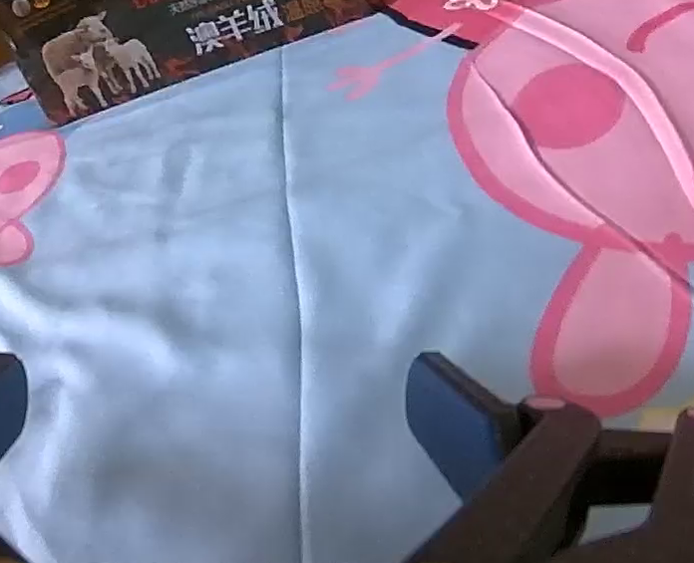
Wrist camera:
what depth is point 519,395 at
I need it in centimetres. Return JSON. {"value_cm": 17.6}
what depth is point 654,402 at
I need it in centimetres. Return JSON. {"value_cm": 16.1}
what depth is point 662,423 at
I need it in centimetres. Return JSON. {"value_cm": 15.6}
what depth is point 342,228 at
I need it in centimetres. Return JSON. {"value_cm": 23.7}
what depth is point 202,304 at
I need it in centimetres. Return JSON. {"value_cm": 23.3}
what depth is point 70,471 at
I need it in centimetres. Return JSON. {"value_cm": 19.5}
